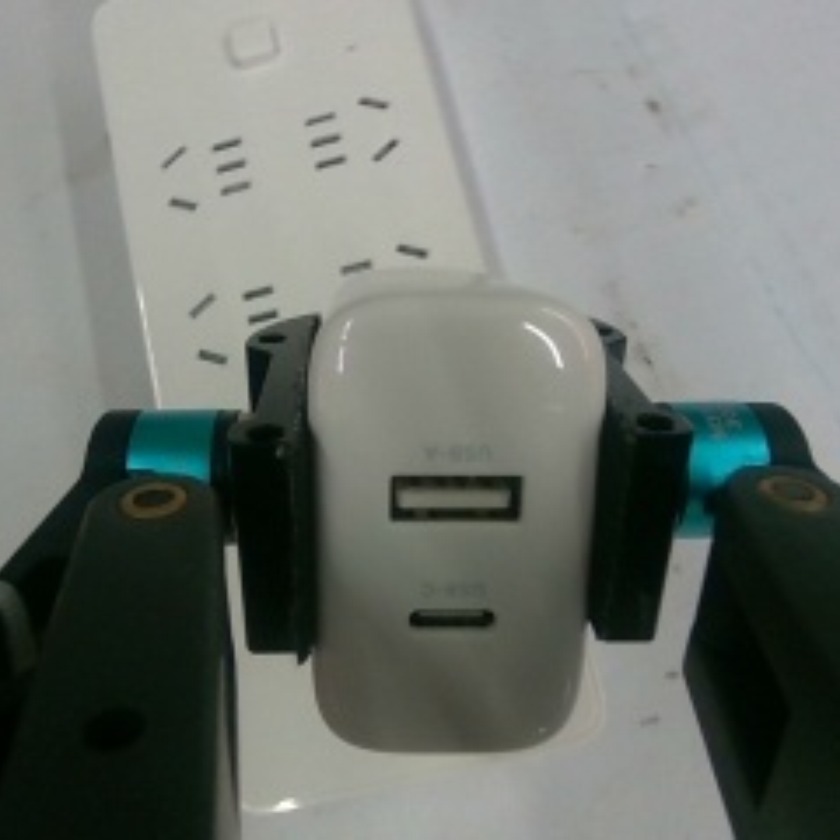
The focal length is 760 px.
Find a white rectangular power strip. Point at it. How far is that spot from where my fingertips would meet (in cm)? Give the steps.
Where the fingertips would meet: pixel (426, 463), depth ~ 11.2 cm
White rectangular power strip: pixel (292, 183), depth ~ 19.3 cm
Forward = object depth - fingertip depth = 19.3 - 11.2 = 8.1 cm
Right of the fingertips ~ -2.8 cm
Down from the fingertips ~ -6.6 cm
Total distance = sqrt(forward**2 + right**2 + down**2) = sqrt(8.1**2 + (-2.8)**2 + (-6.6)**2) = 10.8 cm
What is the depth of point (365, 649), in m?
0.097
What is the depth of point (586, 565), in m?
0.095
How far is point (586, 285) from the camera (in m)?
0.210
